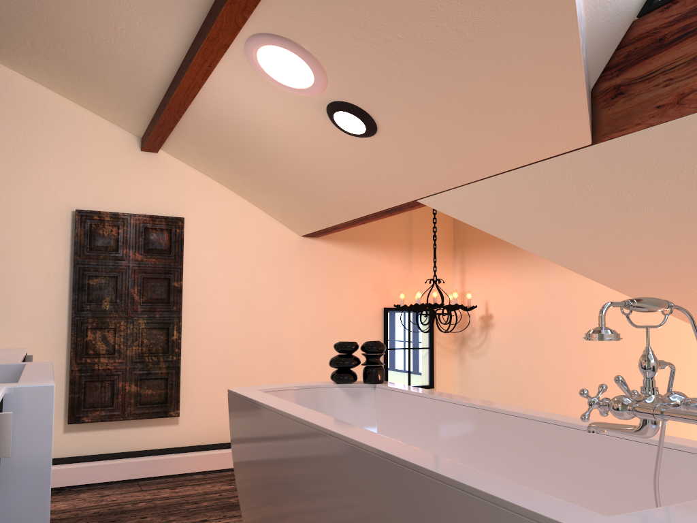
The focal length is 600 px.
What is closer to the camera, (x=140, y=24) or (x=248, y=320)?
(x=140, y=24)

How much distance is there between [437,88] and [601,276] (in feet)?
3.20

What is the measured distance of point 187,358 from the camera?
12.9ft

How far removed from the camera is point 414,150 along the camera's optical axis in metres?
2.60

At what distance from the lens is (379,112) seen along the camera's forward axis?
8.06 feet

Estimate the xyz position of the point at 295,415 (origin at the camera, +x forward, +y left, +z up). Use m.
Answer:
(1.96, 0.17, -0.42)

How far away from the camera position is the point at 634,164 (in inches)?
77.0

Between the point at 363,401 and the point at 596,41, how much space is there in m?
1.79

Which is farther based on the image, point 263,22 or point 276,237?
point 276,237

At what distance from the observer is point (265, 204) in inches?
161

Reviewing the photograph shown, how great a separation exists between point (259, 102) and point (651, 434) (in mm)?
2214

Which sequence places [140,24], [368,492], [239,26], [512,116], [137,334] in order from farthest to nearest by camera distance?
1. [137,334]
2. [140,24]
3. [239,26]
4. [512,116]
5. [368,492]

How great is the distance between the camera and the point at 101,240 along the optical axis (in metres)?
3.67

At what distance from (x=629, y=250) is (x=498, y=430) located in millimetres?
808

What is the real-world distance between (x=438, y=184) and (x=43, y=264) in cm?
240

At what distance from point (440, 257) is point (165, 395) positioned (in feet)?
7.74

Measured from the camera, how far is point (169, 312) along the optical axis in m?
3.85

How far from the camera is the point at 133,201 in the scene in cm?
384

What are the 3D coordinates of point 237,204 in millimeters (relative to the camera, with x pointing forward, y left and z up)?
(4148, 761, 557)

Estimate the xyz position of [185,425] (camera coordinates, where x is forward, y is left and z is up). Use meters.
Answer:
(3.92, 1.06, -0.91)

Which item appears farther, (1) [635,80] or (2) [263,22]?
(2) [263,22]

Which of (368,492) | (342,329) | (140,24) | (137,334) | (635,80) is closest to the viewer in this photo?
(368,492)

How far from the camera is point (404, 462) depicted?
53.4 inches
